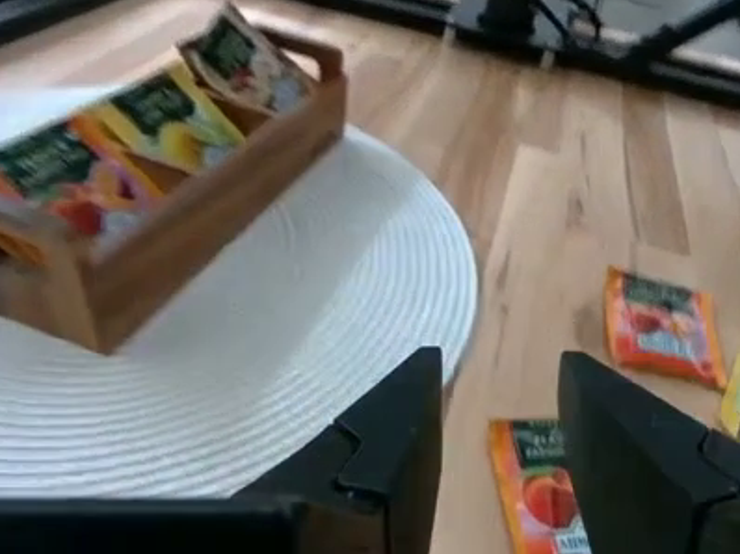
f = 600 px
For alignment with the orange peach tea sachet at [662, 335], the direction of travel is right.
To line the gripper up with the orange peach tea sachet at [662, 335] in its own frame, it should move 10.3 centimeters to the right and 8.9 centimeters down.
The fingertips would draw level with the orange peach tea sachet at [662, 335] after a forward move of 20.6 centimeters.
